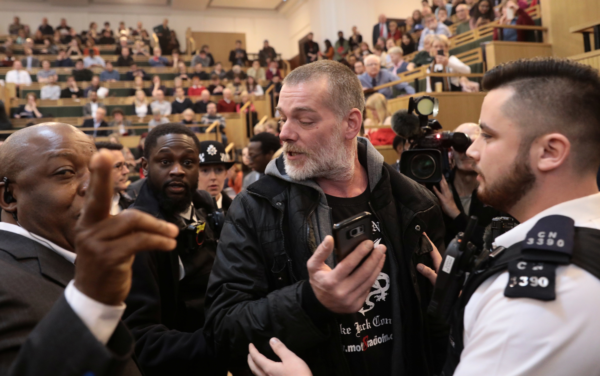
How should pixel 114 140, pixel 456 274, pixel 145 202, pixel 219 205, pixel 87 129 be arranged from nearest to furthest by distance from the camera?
pixel 456 274, pixel 145 202, pixel 219 205, pixel 114 140, pixel 87 129

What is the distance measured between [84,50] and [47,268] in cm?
1492

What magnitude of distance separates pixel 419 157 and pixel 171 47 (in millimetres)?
14943

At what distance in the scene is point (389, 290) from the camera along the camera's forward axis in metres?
1.53

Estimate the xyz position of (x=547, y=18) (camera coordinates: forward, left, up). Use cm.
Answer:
(730, -405, 277)

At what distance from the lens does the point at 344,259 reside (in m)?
1.17

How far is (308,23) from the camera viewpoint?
15805mm

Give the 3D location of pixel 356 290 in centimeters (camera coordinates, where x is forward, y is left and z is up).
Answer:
(120, -15, -27)

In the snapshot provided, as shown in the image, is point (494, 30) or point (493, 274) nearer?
point (493, 274)

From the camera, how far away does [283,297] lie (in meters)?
1.31

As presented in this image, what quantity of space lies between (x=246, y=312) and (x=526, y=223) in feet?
2.63

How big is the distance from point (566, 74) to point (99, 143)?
4154 mm

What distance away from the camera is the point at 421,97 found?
2.53 metres

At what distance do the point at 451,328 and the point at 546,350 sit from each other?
0.29 meters

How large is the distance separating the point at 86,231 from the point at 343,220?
75cm

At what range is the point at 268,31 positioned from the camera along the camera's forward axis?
17656mm

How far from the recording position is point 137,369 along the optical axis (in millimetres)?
1314

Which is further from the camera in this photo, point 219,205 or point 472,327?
point 219,205

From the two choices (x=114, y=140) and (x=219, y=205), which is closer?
(x=219, y=205)

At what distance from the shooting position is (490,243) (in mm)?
1795

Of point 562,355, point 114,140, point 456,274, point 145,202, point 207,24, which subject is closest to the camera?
point 562,355

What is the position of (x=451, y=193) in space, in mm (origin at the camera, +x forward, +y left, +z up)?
(2527, -854, -29)

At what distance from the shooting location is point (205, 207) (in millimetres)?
2623
